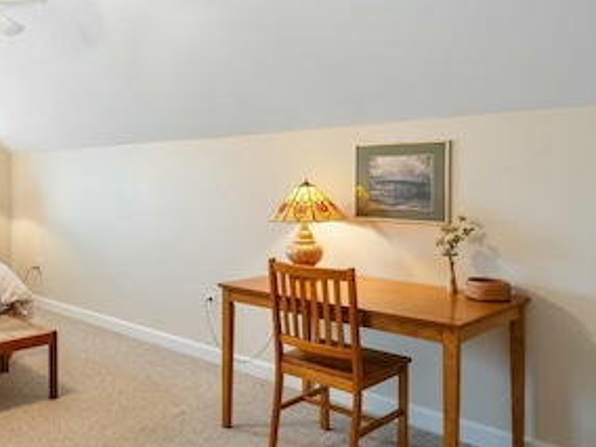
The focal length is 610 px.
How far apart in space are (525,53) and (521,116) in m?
0.33

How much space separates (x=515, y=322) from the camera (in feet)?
9.51

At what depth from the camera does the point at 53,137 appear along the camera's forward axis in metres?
5.04

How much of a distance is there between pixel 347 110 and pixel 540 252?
117 centimetres

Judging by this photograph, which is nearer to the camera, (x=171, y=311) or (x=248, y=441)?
(x=248, y=441)

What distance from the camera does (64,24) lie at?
362 cm

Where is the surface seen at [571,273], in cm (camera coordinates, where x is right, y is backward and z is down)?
(114, -289, 21)

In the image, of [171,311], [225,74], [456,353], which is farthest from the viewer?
[171,311]

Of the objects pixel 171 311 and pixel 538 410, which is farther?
pixel 171 311

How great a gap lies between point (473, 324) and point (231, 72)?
1.88m

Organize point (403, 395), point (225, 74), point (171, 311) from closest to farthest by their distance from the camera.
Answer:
1. point (403, 395)
2. point (225, 74)
3. point (171, 311)

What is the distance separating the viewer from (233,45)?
326cm

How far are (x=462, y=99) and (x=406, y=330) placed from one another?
1.16 m

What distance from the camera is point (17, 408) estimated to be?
3130mm

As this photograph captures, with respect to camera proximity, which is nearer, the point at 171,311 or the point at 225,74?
the point at 225,74

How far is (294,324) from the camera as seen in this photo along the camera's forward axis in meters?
2.78

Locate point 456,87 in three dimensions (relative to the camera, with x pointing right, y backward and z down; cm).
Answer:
(70, -299, -64)

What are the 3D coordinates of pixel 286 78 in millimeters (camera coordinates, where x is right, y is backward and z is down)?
(-84, -3354, -795)

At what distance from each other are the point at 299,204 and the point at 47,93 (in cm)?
242

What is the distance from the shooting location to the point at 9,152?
18.8 feet

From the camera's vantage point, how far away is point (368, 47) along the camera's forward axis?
297cm

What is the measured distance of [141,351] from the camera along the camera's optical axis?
4286mm

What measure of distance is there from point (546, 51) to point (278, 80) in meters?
1.32
